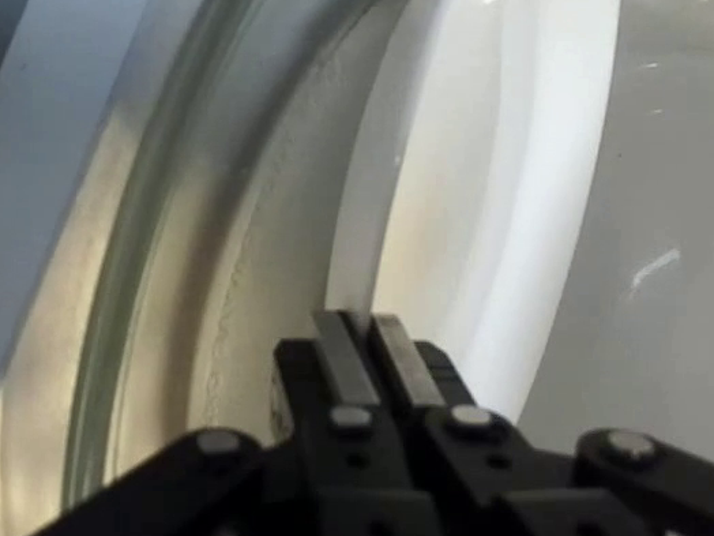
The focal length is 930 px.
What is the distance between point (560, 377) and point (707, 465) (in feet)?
0.885

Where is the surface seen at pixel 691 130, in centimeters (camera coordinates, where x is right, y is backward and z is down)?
(12.3, -38.6, -5.2)

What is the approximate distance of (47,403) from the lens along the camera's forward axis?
0.149m

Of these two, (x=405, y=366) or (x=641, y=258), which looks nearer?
(x=405, y=366)

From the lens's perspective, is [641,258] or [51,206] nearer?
[51,206]

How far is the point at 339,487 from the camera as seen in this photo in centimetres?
10.9

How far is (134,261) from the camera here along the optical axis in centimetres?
15.6

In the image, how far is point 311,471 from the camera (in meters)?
0.113

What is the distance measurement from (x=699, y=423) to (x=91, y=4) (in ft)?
0.969

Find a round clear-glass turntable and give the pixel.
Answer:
(109, 330)

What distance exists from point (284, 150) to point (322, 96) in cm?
1.5

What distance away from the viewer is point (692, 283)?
38.3cm

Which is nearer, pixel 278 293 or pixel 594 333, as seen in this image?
pixel 278 293

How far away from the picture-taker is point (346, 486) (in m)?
0.110

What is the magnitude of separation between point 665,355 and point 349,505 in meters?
0.303

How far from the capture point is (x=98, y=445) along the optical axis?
0.528 ft

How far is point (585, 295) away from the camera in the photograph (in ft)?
1.301

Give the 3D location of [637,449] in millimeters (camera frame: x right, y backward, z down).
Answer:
(34, -127, 23)
